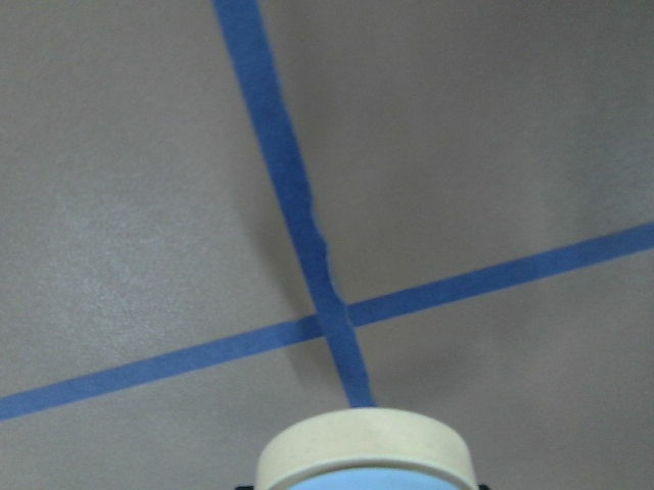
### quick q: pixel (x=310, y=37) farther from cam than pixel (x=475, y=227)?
no

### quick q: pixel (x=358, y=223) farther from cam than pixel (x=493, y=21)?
yes

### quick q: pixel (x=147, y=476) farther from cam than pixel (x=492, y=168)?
yes

